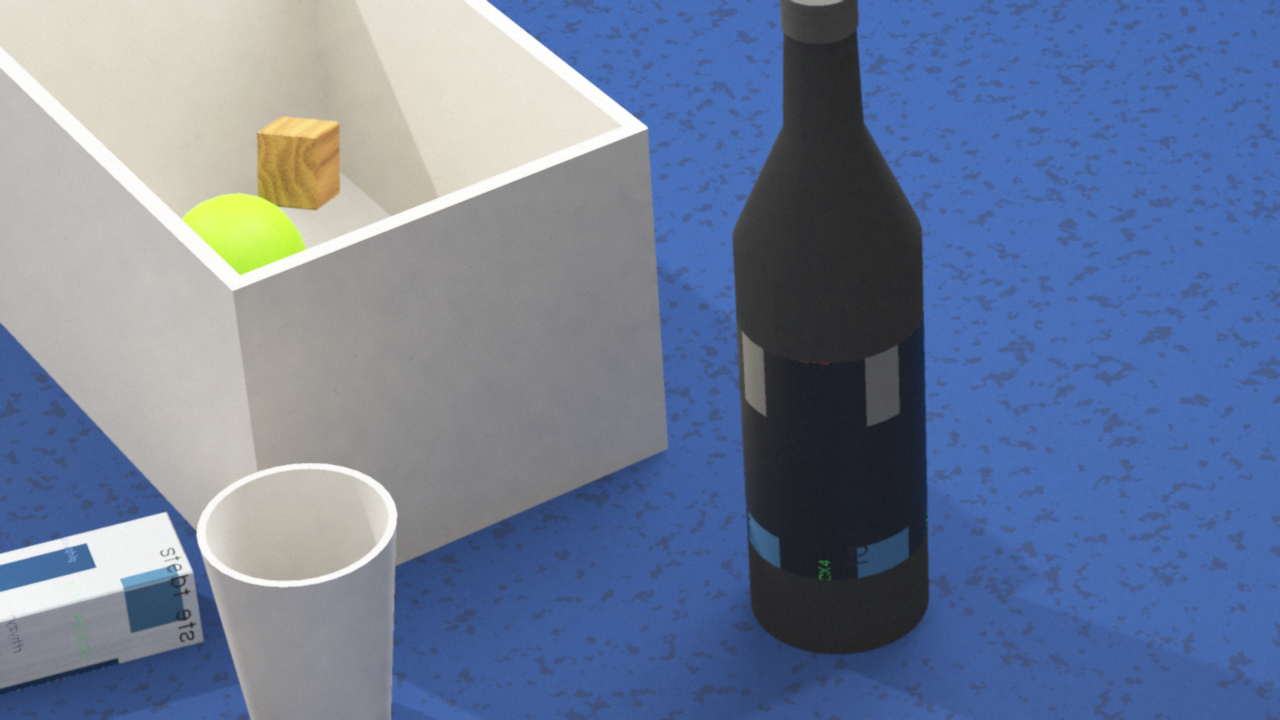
Input: Between pixel (262, 336) and the block at (299, 162), how far is it? Use a full sentence.
Output: The actual distance between the block at (299, 162) and pixel (262, 336) is close to 0.20 meters.
Input: Camera-to-cup at (310, 622) range? Use a full sentence.
Output: In camera coordinates, the cup at (310, 622) has a depth of 1.63 meters.
Input: Tell me: the bottle at (831, 362) or pixel (1231, 276), which is nearer the camera? Use a full sentence.
Output: Comparing the bottle at (831, 362) with pixel (1231, 276), the nearer to the camera is the bottle at (831, 362).
Input: In this picture, how far from the camera is pixel (340, 651)? Use a full sentence.
Output: Looking through the camera, pixel (340, 651) is about 1.64 meters away.
Input: Would you say pixel (178, 205) or pixel (367, 589) is farther from the camera? Use a full sentence.
Output: Of pixel (178, 205) and pixel (367, 589), the more remote from the camera is pixel (178, 205).
Input: Tell me the distance from the viewpoint to the block at (299, 162). Use a full sentence.
Output: The photo places the block at (299, 162) at a depth of 1.87 meters.
Input: Length of the straight line joining the cup at (310, 622) and the bottle at (831, 362)? Use a full sentence.
Output: The vector from the cup at (310, 622) to the bottle at (831, 362) has a length of 0.23 meters.
